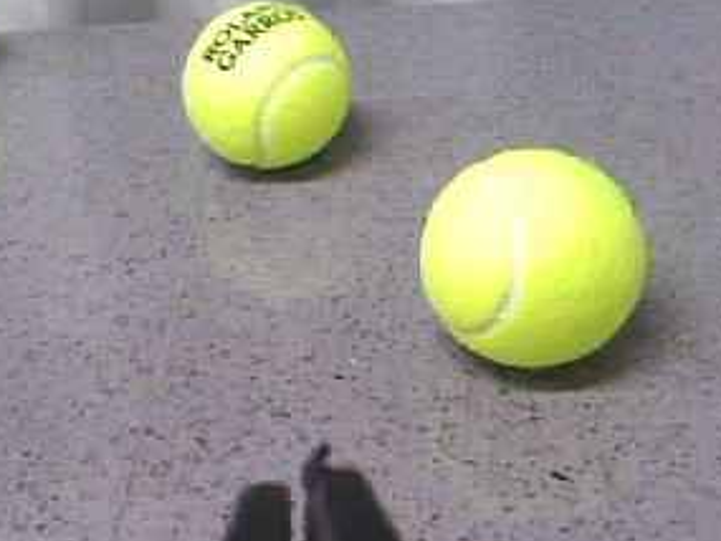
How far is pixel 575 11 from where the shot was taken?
63.2 cm

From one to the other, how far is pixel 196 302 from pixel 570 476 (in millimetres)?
149

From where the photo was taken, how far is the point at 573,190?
367 mm

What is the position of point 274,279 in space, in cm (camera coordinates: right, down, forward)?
(-3.1, 0.3, 44.4)

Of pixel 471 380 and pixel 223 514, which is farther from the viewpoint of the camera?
pixel 471 380

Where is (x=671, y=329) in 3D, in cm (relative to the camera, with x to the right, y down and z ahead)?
(9.9, 1.9, 40.7)

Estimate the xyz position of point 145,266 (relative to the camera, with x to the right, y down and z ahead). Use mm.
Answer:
(-79, -1, 455)

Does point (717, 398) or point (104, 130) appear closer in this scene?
point (717, 398)

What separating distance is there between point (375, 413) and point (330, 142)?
0.179 metres

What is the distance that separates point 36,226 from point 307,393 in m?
0.157

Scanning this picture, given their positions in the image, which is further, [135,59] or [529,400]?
[135,59]

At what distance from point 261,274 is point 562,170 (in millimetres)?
125

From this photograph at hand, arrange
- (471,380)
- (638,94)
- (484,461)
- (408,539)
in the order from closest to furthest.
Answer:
(408,539)
(484,461)
(471,380)
(638,94)

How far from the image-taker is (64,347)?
0.416 m

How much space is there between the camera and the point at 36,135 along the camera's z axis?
55.3 cm

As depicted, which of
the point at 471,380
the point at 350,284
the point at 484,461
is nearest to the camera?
the point at 484,461

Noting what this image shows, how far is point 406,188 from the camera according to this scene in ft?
1.613

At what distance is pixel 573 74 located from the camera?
1.870ft

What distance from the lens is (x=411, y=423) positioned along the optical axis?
1.230ft

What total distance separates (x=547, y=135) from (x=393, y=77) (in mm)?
91

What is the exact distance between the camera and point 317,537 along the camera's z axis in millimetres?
100

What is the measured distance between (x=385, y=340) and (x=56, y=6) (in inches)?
13.90

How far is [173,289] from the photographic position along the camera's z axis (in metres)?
0.441
